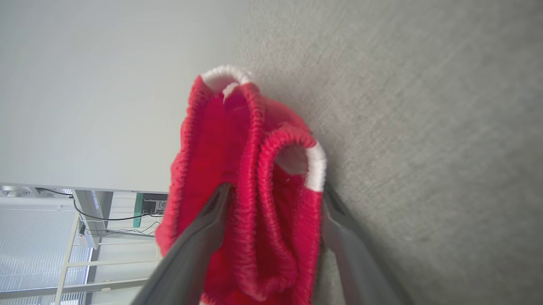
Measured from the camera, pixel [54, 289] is 1.39 meters away.
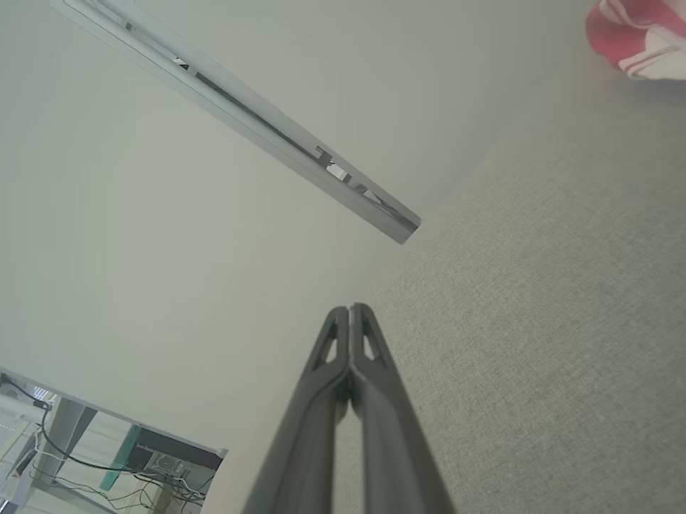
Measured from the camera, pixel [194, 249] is 0.74 meters away.
